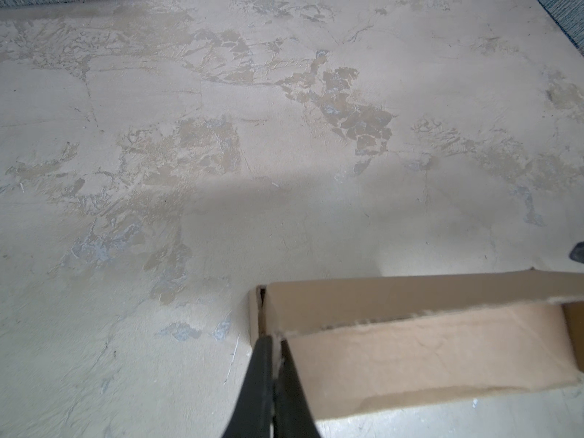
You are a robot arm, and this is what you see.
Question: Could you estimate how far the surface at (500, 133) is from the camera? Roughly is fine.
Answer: Roughly 40 centimeters.

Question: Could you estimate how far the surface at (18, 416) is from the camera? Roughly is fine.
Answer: Roughly 19 centimeters.

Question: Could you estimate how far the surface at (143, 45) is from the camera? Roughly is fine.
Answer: Roughly 32 centimeters.

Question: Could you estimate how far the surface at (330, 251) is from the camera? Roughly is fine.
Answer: Roughly 29 centimeters.

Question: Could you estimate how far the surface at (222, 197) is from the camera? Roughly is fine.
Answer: Roughly 28 centimeters.

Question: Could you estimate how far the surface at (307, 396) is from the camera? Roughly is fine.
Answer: Roughly 10 centimeters.

